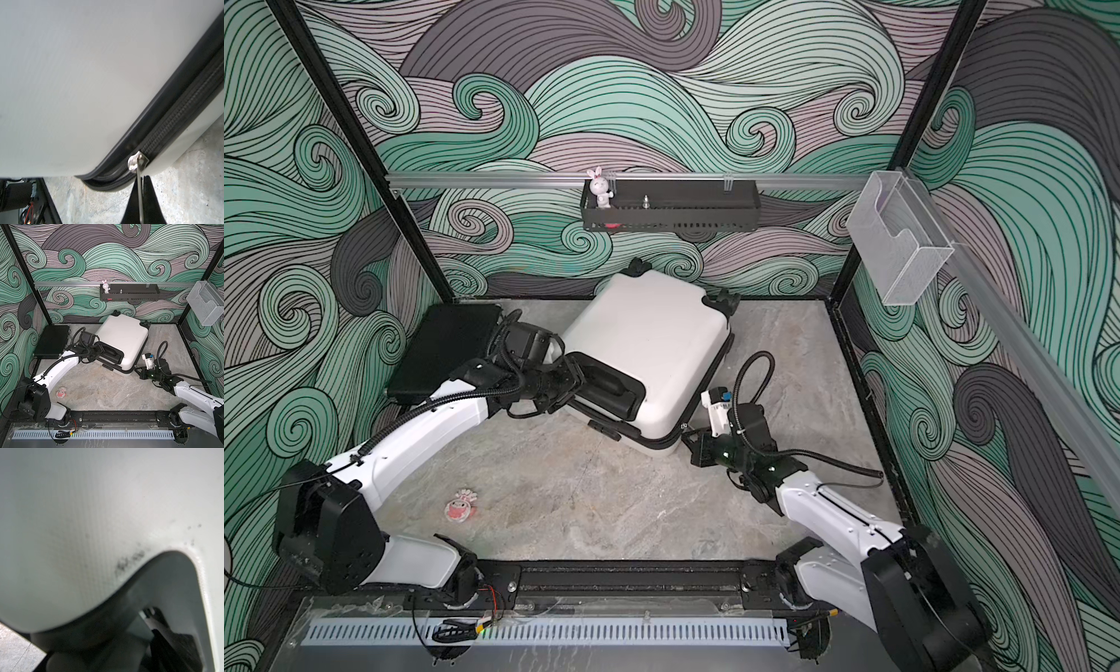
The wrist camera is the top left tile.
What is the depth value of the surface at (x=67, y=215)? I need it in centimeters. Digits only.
30.1
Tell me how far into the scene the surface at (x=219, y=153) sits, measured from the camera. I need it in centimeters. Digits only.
12.4
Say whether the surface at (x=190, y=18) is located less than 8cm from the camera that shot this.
Yep
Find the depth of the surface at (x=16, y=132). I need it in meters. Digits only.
0.065
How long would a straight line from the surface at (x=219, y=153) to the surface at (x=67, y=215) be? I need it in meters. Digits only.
0.324
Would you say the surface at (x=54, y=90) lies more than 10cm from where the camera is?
Nope
